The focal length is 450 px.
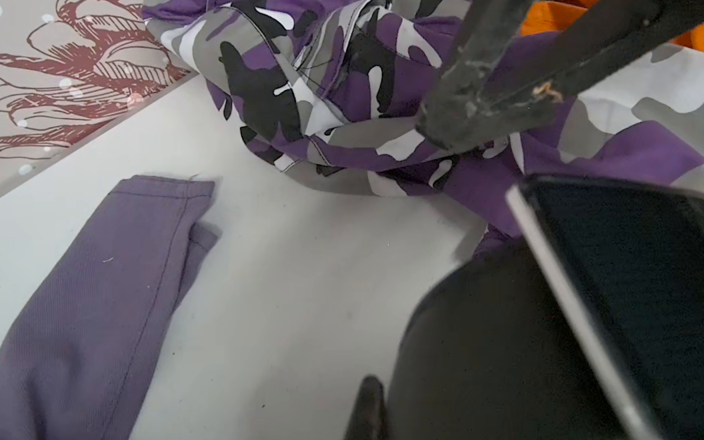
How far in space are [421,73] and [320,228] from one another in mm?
139

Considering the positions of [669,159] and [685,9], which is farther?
[669,159]

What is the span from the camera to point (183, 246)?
369 millimetres

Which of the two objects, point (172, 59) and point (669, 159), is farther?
point (172, 59)

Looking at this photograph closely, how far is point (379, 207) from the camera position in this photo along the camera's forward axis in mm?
361

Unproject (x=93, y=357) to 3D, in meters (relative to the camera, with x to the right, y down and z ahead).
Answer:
(-0.175, 0.083, 0.344)

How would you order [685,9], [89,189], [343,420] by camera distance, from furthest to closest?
[89,189] > [343,420] > [685,9]

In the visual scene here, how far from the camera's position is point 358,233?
35.5cm

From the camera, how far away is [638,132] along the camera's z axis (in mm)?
258

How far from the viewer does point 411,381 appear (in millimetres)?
74

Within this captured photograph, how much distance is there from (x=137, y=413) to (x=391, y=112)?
0.255 m

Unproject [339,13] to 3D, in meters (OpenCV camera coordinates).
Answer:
(-0.010, -0.155, 0.343)

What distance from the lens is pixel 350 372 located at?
12.15 inches

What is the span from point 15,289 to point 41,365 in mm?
100

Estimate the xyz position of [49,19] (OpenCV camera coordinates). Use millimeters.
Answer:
(-286, -181, 432)

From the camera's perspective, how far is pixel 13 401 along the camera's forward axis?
0.328m

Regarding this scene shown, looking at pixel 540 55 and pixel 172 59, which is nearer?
pixel 540 55

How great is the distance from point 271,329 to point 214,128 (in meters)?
0.207

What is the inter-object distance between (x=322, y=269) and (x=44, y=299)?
0.206 metres

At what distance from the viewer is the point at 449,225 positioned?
33.9 cm

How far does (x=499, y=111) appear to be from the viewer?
0.106 m

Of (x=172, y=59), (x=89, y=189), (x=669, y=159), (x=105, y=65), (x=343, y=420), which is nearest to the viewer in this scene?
(x=669, y=159)

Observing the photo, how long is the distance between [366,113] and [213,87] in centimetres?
17.7
